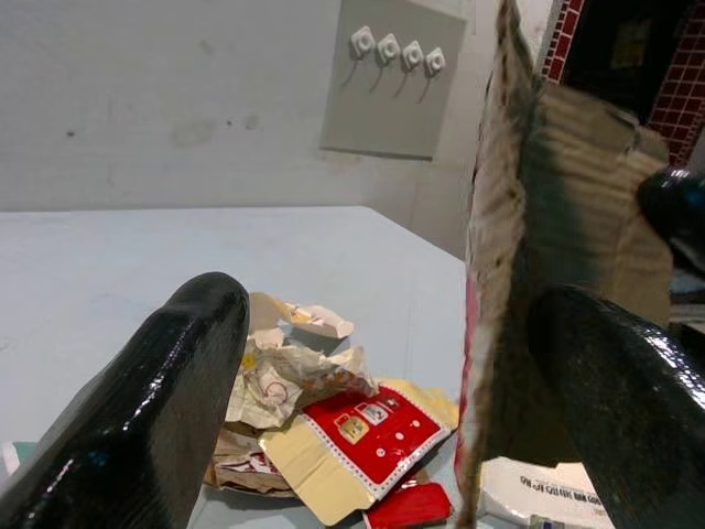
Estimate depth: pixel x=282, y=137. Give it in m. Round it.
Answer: ~0.87 meters
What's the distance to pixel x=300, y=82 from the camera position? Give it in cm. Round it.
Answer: ~85 centimeters
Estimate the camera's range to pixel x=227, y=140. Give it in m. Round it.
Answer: ~0.84 meters
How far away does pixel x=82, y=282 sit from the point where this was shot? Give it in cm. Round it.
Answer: ~50 centimeters
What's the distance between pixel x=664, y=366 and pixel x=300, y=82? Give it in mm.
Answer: ~886 millimeters
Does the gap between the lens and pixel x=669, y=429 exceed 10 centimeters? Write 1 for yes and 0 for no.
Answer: 0
